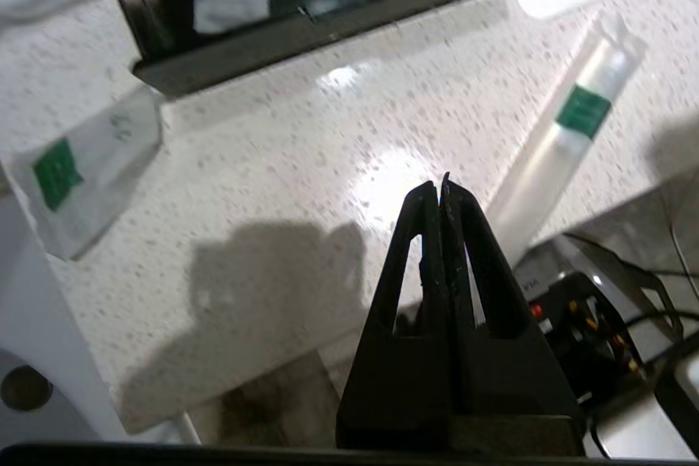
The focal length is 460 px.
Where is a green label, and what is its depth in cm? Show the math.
Location: (585, 110)
Endpoints: (574, 130), (594, 93)
Apparent size = sqrt((594 - 574)**2 + (130 - 93)**2) = 42 px
Actual size ~ 2.7 cm
Depth = focal length * actual size / apparent size = 460 * 2.7 / 42 = 29.6 cm
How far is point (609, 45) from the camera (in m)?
0.299
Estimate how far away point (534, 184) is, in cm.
28.5
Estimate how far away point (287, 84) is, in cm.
26.9
